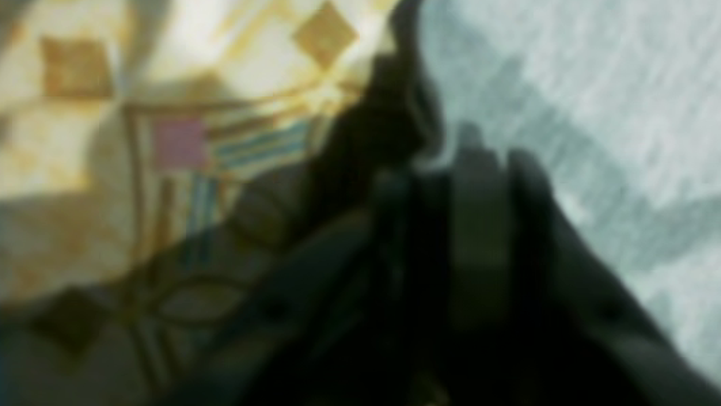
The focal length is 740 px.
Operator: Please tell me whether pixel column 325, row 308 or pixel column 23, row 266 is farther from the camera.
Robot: pixel column 23, row 266
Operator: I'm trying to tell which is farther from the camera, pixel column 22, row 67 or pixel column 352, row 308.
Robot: pixel column 22, row 67
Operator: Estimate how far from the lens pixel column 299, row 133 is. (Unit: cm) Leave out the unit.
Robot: 12.0
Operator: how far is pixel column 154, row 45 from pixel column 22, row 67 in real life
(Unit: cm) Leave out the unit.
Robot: 1.8
